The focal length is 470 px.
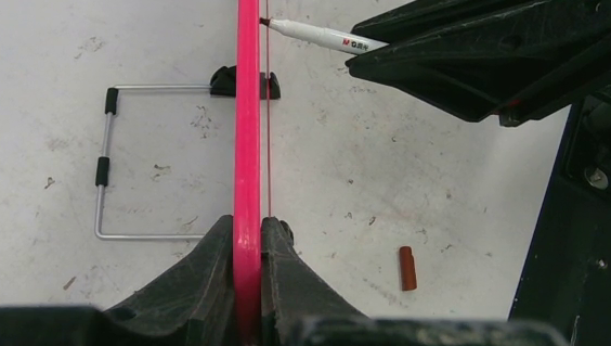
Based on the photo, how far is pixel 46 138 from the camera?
0.406 m

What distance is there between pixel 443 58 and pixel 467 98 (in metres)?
0.039

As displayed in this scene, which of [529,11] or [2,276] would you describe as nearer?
[529,11]

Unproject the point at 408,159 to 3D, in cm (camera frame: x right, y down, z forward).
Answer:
(10.8, -1.4, 50.7)

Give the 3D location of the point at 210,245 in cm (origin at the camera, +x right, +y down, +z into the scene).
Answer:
(-2.3, 1.8, 11.2)

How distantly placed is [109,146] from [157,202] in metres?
0.071

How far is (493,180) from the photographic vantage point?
0.526 m

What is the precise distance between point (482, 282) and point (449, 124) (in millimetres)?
181

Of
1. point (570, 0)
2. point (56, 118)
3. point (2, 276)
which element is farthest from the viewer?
point (56, 118)

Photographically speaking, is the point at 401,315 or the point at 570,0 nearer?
the point at 570,0

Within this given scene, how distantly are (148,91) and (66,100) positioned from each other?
7.8cm

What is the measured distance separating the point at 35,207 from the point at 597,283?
54.6 centimetres

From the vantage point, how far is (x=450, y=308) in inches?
17.45

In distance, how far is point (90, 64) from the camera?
453 mm

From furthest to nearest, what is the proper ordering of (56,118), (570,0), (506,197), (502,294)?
(506,197), (502,294), (56,118), (570,0)

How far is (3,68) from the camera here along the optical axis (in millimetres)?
425

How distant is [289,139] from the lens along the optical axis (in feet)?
1.569

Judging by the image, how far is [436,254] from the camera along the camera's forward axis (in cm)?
46.5

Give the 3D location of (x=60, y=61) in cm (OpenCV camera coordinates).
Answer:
(-24.4, -11.1, 44.6)

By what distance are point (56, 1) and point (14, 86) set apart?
0.377 feet

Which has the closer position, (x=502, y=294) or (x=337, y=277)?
(x=337, y=277)

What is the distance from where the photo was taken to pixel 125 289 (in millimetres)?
370

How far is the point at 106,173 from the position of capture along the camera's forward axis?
0.407 metres
